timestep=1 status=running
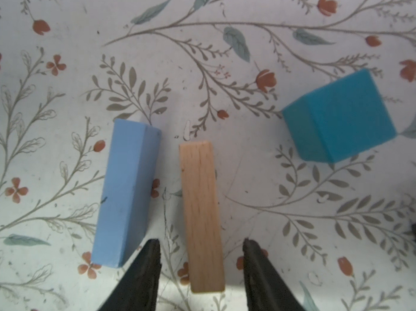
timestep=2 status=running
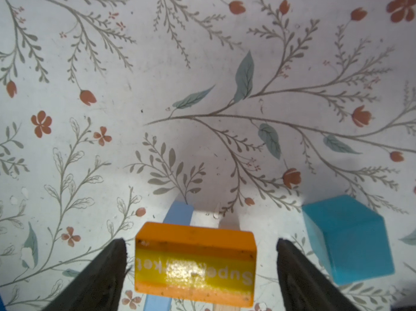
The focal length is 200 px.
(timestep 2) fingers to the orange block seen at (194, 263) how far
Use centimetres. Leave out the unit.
0.6
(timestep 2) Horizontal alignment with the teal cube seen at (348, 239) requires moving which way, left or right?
right
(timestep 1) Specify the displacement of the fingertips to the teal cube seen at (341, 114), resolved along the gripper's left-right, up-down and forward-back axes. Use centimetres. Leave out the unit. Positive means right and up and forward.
5.8, 5.8, 1.5
